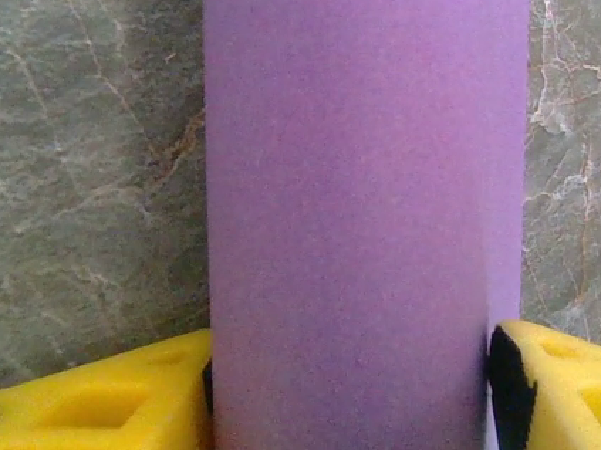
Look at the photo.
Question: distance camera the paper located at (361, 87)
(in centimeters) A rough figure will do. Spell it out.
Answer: Six centimetres.

